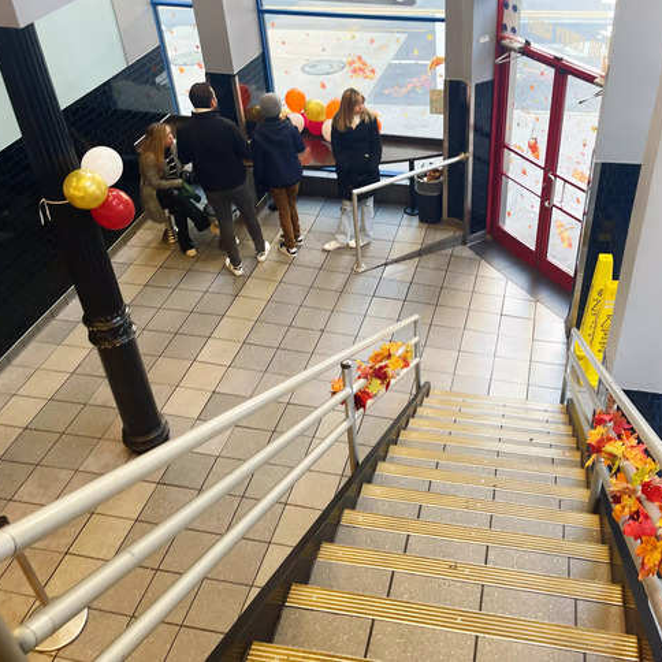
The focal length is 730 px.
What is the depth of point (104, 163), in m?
3.988
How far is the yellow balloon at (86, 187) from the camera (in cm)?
375.0
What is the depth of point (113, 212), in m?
3.922
